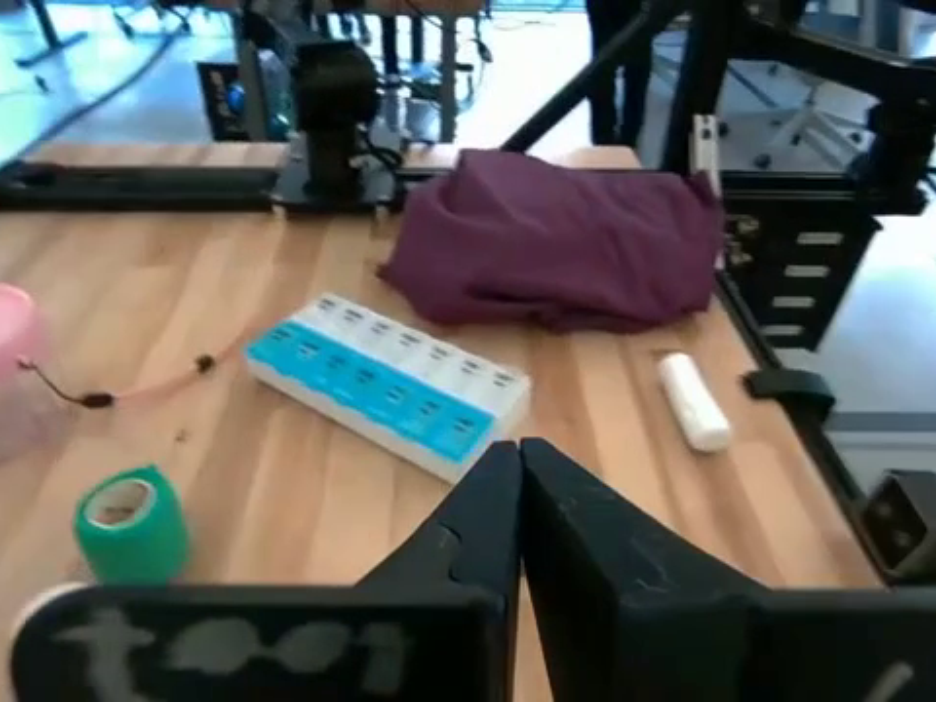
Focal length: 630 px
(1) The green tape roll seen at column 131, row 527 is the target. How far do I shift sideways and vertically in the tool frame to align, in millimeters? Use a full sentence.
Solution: In the tool frame, pointing the fingers straight at the green tape roll seen at column 131, row 527 calls for a shift of 175 mm left and 128 mm down.
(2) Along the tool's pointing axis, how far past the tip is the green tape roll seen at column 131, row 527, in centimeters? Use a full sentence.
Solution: The fingertips would draw level with the green tape roll seen at column 131, row 527 after a forward move of 16.3 cm.
